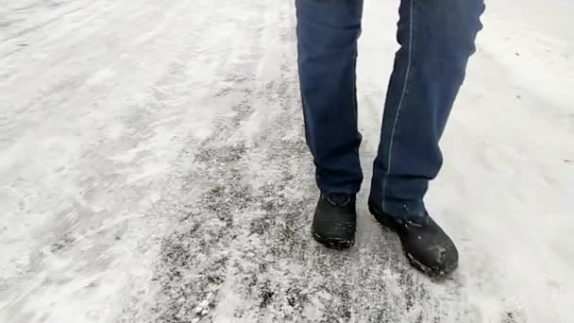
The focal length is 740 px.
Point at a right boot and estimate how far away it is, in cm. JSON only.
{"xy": [335, 220], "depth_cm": 190.9}
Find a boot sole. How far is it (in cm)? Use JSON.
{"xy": [409, 256], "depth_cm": 186.1}
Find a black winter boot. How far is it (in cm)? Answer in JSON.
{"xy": [422, 243], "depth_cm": 182.9}
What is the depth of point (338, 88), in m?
1.838
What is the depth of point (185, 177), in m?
2.214
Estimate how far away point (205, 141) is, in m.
2.416
